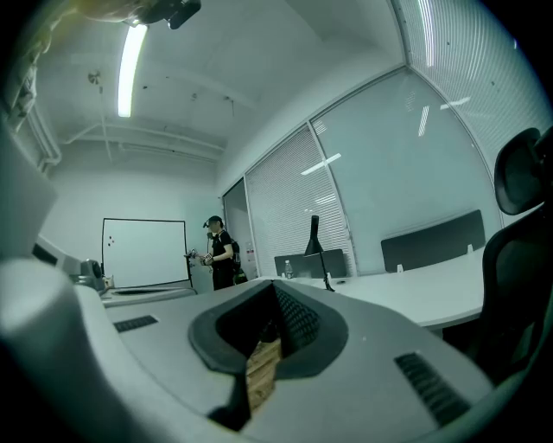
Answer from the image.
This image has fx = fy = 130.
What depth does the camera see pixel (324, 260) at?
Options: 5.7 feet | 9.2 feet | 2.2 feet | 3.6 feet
3.6 feet
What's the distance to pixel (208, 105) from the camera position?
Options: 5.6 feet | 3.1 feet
5.6 feet
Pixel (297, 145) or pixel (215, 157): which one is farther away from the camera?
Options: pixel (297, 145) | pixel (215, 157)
pixel (215, 157)
